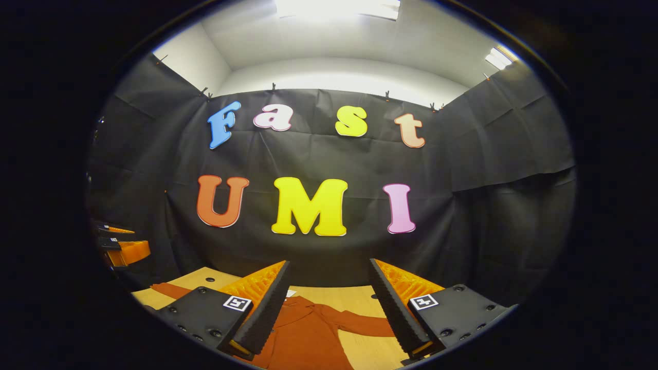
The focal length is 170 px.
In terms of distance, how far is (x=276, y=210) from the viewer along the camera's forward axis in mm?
762

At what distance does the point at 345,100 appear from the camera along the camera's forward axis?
97.6 cm

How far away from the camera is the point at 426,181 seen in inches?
34.81

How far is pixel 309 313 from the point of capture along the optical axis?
18.05 inches

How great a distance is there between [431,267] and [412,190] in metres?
0.582

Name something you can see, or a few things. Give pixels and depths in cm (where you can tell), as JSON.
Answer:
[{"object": "sleeve", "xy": [367, 326]}, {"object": "table", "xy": [329, 295], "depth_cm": 63.3}, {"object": "white tag", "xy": [291, 293]}]

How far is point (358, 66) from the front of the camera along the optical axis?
1198 mm

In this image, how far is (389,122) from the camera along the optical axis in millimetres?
970

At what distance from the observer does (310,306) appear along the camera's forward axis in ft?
1.678

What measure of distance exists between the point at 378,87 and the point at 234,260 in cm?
172.7

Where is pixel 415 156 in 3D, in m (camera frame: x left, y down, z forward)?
(-0.534, -0.232, 0.921)

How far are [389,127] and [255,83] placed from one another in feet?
3.861

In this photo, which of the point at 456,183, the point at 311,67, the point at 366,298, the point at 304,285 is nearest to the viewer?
the point at 366,298

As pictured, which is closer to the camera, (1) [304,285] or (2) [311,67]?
(1) [304,285]

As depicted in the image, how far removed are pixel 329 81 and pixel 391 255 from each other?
1478 millimetres

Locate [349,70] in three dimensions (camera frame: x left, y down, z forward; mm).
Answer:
(-173, -1270, 1159)

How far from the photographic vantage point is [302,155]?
84.4 cm

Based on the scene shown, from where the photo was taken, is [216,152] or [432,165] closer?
[216,152]
